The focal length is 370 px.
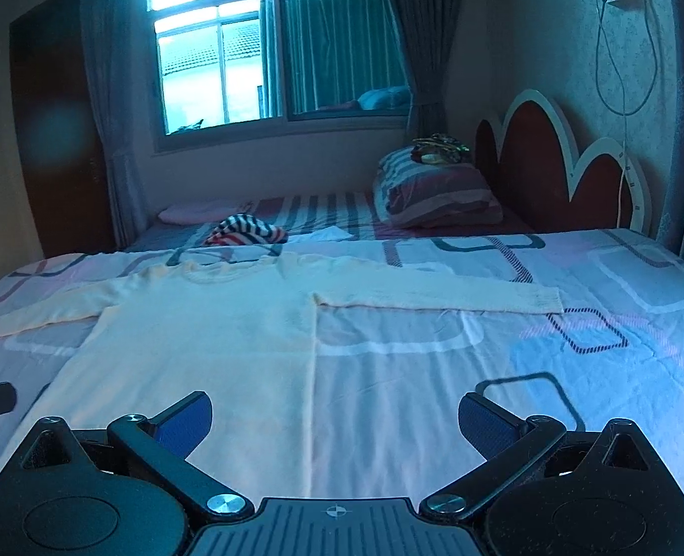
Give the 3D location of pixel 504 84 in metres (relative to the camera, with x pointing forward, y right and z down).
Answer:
(1.717, 0.888, -1.073)

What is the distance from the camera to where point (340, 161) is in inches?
85.15

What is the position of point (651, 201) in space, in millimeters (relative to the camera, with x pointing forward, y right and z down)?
(780, 880, -238)

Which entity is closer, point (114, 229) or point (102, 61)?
point (102, 61)

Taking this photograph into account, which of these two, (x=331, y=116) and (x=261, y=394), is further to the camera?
(x=331, y=116)

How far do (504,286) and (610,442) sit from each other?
0.55 m

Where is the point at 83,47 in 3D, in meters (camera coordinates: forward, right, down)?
(1.579, -1.589, -1.482)

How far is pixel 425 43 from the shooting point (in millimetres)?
1806

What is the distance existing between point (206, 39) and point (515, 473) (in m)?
2.61

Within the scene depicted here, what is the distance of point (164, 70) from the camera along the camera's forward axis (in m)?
1.99

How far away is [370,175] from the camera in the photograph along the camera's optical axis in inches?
86.47

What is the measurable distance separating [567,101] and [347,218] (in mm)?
1149

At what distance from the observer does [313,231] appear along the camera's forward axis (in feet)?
5.42

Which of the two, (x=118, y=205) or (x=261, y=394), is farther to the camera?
(x=118, y=205)

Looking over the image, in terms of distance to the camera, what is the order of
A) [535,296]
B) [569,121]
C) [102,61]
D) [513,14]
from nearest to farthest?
[535,296] < [569,121] < [513,14] < [102,61]

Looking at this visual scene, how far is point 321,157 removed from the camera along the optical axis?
2149 millimetres

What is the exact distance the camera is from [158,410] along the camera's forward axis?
359 millimetres

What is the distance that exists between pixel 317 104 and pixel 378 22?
2.223ft

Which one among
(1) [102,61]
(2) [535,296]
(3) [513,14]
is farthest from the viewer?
(1) [102,61]

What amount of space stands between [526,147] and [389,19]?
1.15 m

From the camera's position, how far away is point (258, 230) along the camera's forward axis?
125.3cm

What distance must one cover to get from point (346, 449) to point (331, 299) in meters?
0.28

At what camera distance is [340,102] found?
217.7 cm
